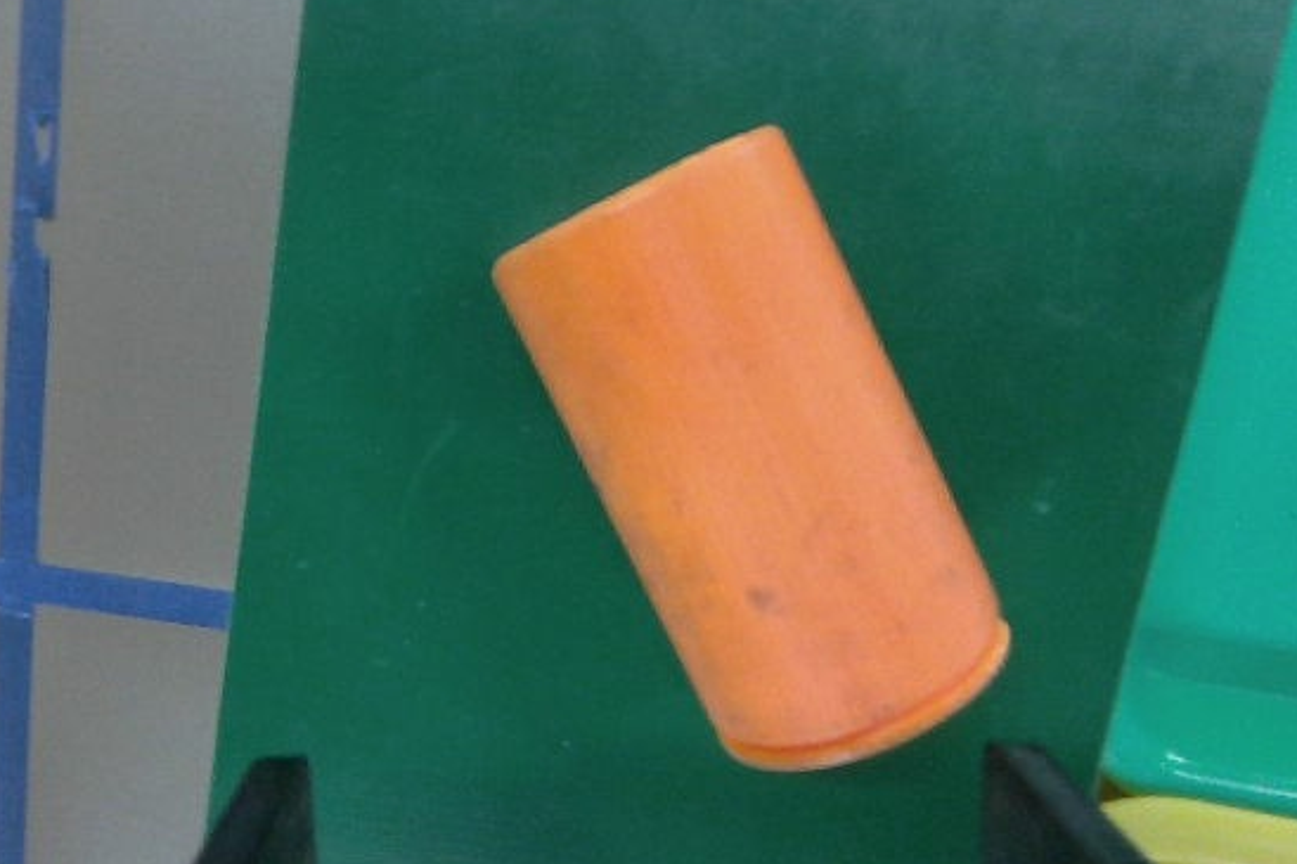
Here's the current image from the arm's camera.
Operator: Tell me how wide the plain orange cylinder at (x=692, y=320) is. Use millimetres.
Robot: about 46 mm
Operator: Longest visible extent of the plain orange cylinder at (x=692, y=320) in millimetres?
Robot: about 86 mm
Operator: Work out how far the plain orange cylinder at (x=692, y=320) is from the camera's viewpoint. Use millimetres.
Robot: about 149 mm
